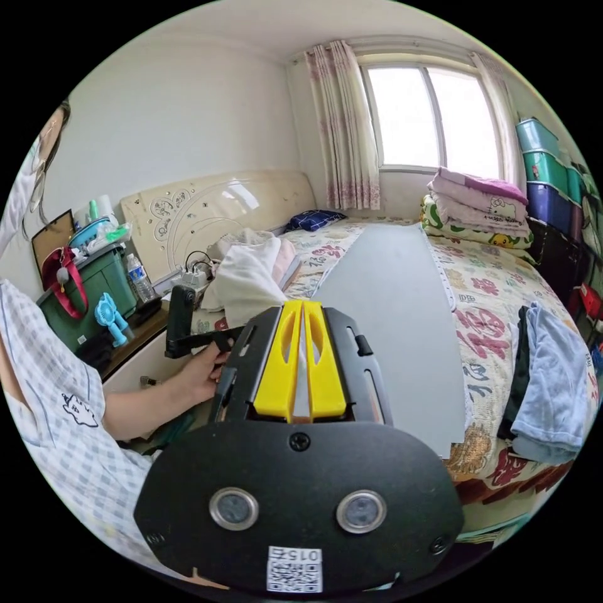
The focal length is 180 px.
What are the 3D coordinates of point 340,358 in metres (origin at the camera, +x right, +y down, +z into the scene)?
(0.017, 0.024, 0.077)

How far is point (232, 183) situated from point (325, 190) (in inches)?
47.32

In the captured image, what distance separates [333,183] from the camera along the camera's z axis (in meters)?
1.79

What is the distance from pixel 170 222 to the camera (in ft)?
2.91

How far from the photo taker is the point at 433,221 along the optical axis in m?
1.02

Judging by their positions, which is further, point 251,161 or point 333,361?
point 251,161

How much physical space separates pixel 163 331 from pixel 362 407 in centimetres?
81.3

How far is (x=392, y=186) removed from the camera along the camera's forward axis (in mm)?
1514

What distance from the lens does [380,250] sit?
2.951ft

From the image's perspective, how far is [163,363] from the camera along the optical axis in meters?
0.58

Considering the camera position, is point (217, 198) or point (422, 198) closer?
point (217, 198)

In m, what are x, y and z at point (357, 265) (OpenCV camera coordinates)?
(0.251, -0.183, 0.771)

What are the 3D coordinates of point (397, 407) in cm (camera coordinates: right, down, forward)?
(17.8, 19.2, 27.2)

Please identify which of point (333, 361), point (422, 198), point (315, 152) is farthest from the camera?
point (315, 152)

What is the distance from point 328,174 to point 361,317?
6.560 feet

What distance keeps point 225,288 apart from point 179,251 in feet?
2.55

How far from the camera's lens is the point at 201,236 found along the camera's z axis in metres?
1.07

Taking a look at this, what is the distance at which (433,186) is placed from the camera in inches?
36.70

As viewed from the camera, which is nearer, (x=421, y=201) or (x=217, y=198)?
(x=217, y=198)

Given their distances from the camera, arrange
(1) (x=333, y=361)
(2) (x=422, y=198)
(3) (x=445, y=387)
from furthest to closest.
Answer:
(2) (x=422, y=198) > (3) (x=445, y=387) > (1) (x=333, y=361)

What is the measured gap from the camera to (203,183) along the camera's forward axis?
101.6cm

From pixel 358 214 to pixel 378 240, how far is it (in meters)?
1.04

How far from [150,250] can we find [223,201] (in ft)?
2.21
